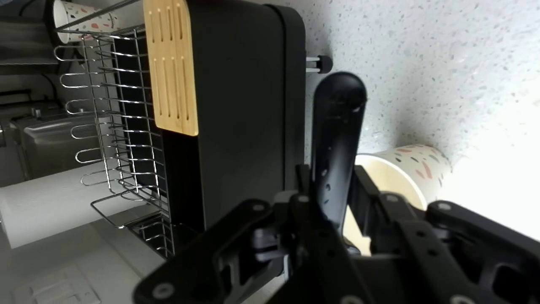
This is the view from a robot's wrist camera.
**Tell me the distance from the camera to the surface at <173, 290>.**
3.2 in

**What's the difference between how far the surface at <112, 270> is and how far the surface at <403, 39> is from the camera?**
14.2 in

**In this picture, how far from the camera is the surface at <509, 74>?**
9.8 in

